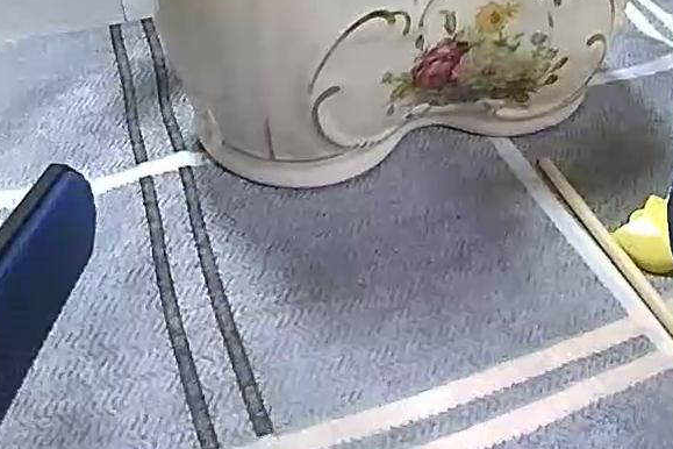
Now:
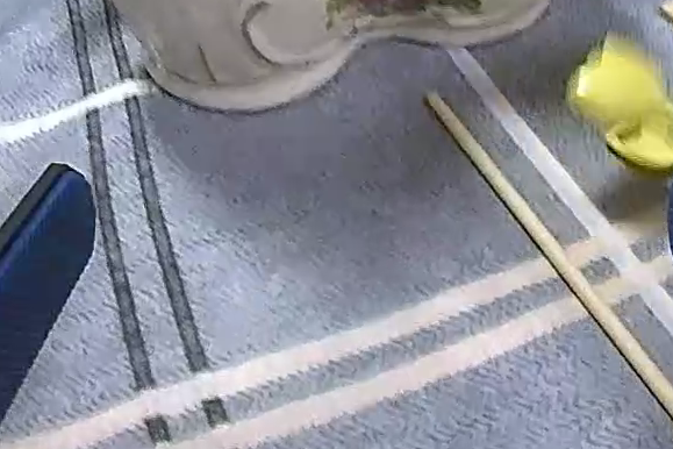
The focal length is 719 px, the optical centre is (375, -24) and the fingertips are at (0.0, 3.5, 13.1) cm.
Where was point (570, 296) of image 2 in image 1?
[612, 369]
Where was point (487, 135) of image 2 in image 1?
[531, 220]
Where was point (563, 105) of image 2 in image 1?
[600, 194]
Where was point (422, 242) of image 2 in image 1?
[473, 318]
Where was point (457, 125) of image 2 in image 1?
[503, 209]
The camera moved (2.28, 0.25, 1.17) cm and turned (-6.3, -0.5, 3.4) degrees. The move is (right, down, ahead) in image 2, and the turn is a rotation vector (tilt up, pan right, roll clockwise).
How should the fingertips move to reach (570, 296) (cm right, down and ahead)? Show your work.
Match in image 1: (612, 369)
Lens distortion: too large to triangulate
Estimated depth ≈ 17.0 cm
Right of the camera ≈ 5.1 cm
Down from the camera ≈ 8.4 cm
From the fingertips = (right, down, depth) − fingertips = (5.1, 8.4, 17.0) − (0.0, 3.5, 13.1) = (5.1, 4.9, 3.9) cm
Would closing now pinch that exact spot? no
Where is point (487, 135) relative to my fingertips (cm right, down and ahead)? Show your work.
Match in image 1: (531, 220)
Lens distortion: too large to triangulate
Estimated depth ≈ 22.1 cm
Right of the camera ≈ 3.6 cm
Down from the camera ≈ 5.0 cm
From the fingertips = (right, down, depth) − fingertips = (3.6, 5.0, 22.1) − (0.0, 3.5, 13.1) = (3.6, 1.5, 9.0) cm
Would closing now pinch that exact spot? no
